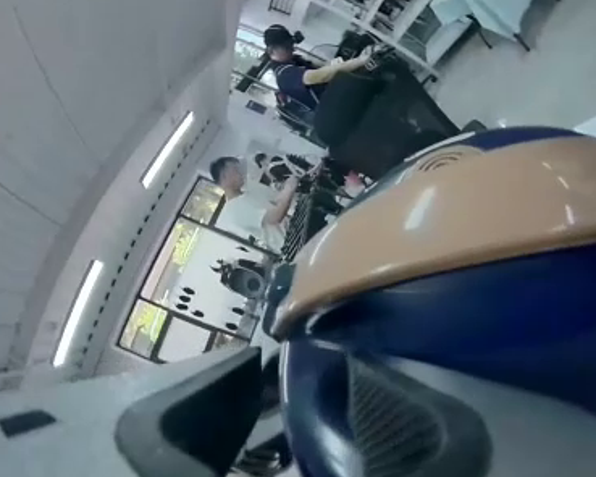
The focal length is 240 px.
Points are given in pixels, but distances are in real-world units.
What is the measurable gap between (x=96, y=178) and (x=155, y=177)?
4.794ft

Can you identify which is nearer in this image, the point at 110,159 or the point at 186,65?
the point at 110,159

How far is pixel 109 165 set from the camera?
7.115 feet

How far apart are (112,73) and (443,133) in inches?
100.28

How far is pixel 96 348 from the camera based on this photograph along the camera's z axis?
3.084m

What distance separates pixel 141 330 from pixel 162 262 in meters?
1.253

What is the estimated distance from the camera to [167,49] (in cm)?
210.6

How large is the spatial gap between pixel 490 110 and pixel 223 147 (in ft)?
14.523

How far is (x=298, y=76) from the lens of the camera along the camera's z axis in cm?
143.0

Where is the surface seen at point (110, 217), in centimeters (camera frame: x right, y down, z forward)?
(-236.8, -25.9, 265.5)

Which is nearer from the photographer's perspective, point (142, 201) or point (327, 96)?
point (327, 96)

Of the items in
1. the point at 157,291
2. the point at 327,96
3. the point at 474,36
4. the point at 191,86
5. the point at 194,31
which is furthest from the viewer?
the point at 157,291

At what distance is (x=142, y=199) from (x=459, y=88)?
169.55 inches

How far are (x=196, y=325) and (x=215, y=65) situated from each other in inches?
173.62

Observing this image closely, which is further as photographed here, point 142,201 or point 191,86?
point 142,201

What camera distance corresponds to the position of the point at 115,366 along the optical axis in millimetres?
3279

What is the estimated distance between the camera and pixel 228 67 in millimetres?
3575

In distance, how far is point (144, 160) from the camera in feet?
9.594

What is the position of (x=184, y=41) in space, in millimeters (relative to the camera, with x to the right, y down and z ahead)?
(-1376, -2371, 2308)

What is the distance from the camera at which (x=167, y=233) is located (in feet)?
13.828

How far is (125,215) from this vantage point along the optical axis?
118.85 inches

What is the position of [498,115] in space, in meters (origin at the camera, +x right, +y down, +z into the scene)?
(1.444, -0.887, 1.344)

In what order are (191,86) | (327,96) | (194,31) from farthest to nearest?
(191,86) → (194,31) → (327,96)
